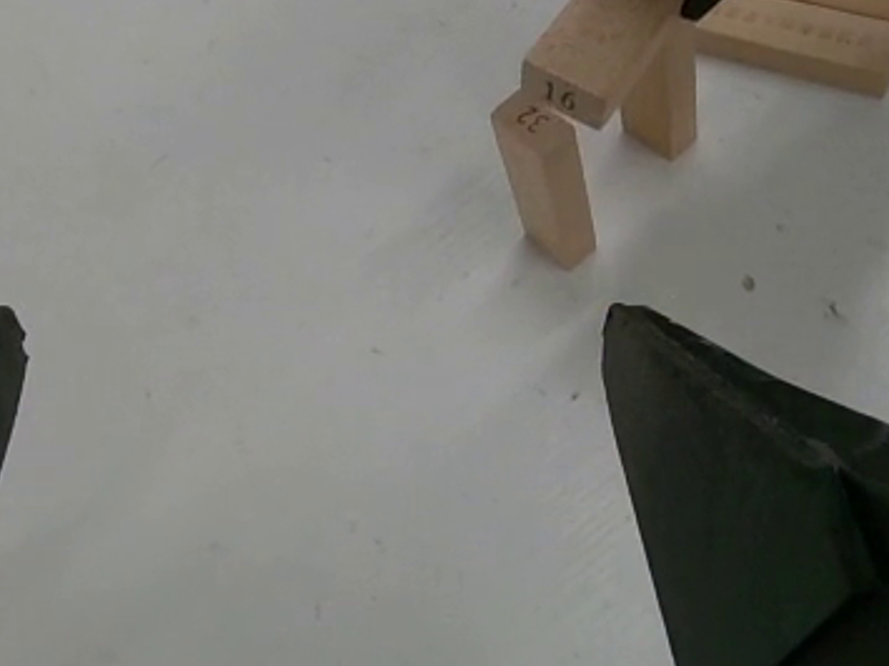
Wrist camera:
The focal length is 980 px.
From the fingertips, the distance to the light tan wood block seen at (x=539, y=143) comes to 16.8 cm.
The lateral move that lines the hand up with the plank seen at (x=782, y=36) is 17.0 cm right.
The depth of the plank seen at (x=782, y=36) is 36.3 cm.
